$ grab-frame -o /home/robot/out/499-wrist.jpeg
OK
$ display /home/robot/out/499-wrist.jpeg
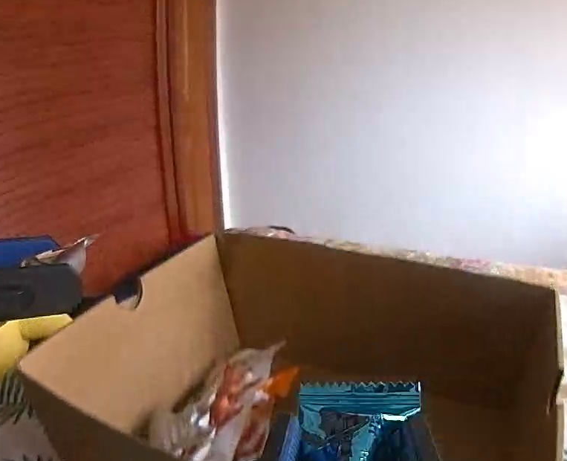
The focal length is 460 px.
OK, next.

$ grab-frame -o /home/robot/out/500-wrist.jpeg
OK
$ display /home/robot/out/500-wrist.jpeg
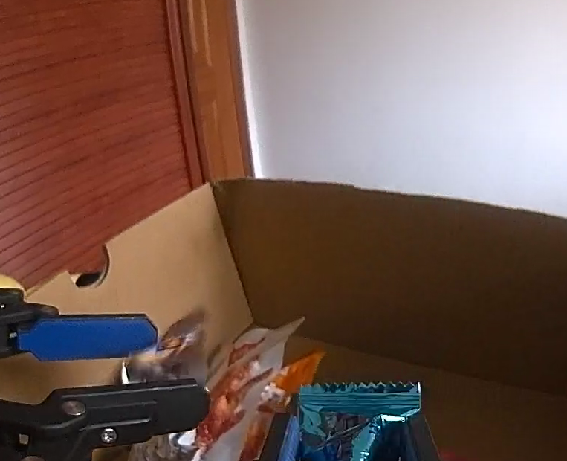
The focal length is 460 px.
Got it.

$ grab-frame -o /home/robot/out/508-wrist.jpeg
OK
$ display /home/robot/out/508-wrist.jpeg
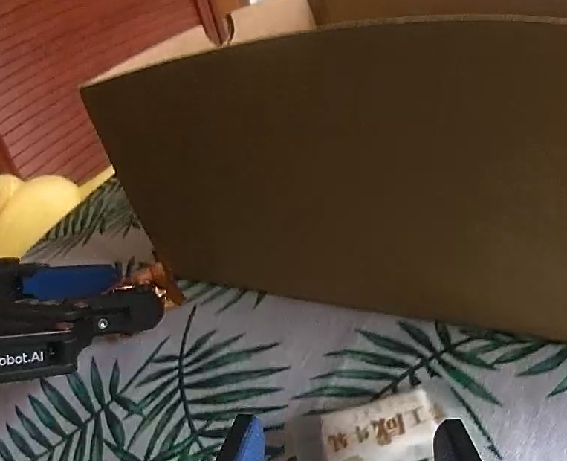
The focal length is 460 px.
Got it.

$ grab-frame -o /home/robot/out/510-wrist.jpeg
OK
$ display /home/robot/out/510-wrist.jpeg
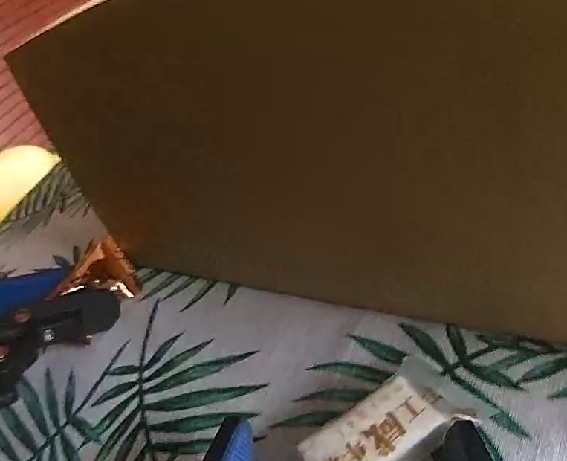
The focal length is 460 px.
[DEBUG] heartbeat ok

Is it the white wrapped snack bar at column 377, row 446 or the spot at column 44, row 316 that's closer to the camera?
The white wrapped snack bar at column 377, row 446
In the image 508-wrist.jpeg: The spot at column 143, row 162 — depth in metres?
About 0.21 meters
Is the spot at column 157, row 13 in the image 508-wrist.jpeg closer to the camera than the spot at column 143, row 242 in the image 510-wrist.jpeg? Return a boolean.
False
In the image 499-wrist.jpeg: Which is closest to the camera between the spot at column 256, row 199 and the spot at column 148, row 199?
The spot at column 148, row 199
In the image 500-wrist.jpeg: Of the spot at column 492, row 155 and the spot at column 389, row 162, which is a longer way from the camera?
The spot at column 389, row 162
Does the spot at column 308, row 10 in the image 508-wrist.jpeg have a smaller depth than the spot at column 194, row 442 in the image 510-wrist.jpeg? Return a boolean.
False
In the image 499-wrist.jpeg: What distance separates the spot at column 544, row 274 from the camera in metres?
About 1.12 meters
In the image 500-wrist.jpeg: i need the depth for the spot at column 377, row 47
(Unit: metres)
About 1.84 meters
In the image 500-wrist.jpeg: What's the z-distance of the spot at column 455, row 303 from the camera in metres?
About 0.26 meters
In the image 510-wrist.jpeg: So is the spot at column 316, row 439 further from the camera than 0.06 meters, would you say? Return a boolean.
True
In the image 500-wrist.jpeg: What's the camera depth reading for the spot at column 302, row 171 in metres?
About 2.31 meters
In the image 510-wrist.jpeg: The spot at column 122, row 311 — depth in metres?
About 0.20 meters
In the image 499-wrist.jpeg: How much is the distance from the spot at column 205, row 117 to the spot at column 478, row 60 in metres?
About 1.30 meters
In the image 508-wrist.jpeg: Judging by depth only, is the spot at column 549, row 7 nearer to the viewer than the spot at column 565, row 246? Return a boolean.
False
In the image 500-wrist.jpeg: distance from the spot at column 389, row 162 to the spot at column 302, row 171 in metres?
About 0.46 meters
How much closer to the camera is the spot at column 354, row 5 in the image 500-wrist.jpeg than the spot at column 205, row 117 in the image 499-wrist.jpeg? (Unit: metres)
0.43 meters
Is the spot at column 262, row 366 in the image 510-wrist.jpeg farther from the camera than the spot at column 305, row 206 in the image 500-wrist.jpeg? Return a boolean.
False
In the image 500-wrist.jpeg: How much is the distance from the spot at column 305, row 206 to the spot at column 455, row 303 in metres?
About 0.11 meters
